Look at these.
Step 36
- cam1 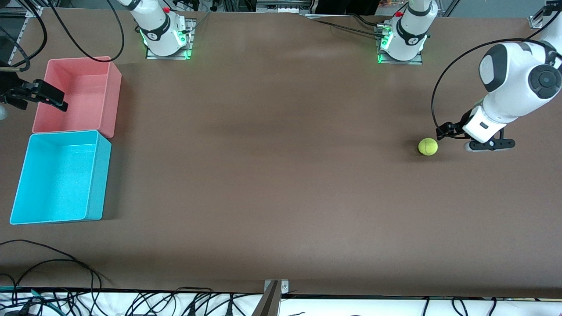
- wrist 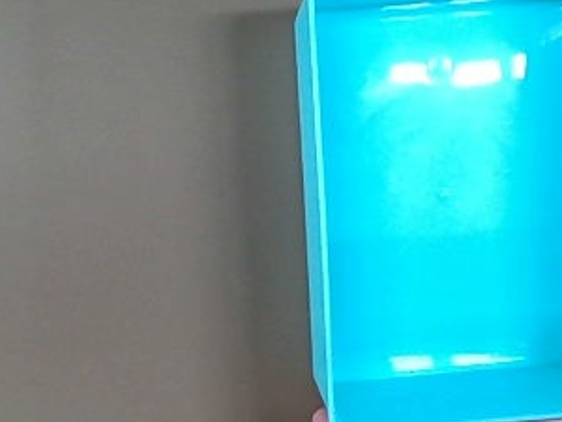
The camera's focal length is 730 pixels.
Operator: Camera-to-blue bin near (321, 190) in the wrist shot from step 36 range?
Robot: 499 millimeters
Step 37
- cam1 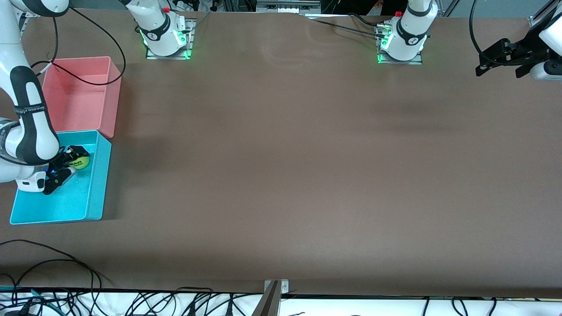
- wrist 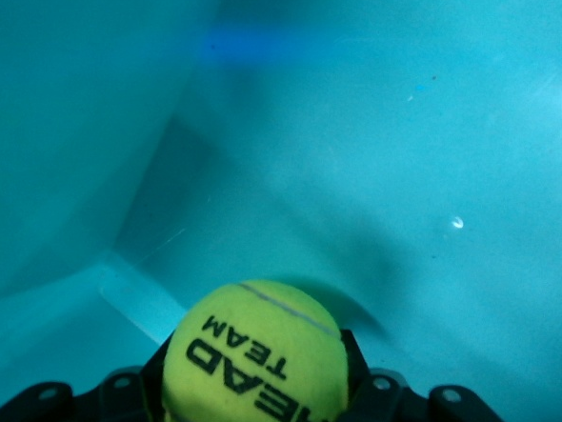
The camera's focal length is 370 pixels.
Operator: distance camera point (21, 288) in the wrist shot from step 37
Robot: 146 millimeters
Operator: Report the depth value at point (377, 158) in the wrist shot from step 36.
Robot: 607 millimeters
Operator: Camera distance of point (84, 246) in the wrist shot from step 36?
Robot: 570 millimeters
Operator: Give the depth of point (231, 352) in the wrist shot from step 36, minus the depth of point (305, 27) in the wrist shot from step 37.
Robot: 470 millimeters
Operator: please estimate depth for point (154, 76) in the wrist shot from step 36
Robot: 575 millimeters
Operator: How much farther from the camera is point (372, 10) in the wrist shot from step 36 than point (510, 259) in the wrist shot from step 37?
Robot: 471 millimeters
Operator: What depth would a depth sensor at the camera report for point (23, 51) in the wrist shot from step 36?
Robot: 558 millimeters
